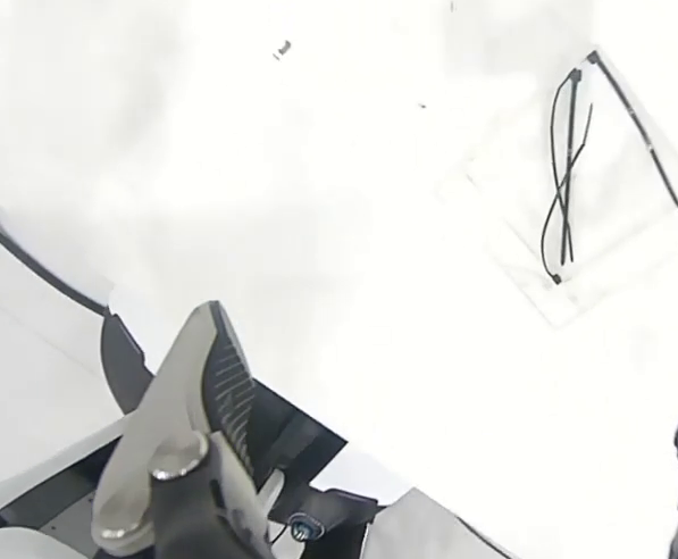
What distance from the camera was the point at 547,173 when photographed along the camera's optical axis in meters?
0.239

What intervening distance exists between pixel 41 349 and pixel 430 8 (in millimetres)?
1676

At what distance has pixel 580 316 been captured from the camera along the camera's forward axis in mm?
263

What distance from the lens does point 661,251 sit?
0.746 feet

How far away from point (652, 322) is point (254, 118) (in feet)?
0.813

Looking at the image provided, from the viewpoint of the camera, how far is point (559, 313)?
26.8cm

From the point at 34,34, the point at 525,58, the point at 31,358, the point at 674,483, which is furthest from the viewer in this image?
the point at 31,358

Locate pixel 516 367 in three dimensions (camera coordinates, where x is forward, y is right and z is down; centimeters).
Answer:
(29.6, 11.0, 5.4)

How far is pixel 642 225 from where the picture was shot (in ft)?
0.744

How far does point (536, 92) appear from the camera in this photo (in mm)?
225

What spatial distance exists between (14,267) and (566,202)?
1584 millimetres

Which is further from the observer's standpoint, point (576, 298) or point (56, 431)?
point (56, 431)

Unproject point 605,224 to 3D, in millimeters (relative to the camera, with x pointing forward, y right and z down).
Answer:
(235, 138, -28)

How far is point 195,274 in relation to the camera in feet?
1.213

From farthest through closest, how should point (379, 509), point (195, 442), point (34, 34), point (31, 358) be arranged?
point (31, 358), point (379, 509), point (34, 34), point (195, 442)

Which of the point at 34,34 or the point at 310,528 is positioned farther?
the point at 310,528

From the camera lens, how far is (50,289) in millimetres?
1526

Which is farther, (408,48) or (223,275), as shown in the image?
(223,275)

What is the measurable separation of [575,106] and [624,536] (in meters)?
0.291

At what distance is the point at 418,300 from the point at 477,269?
0.044 m

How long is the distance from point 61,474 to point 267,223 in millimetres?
431

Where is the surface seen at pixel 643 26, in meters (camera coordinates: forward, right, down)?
(0.192, 0.132, -0.111)

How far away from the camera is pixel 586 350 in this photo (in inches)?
10.63
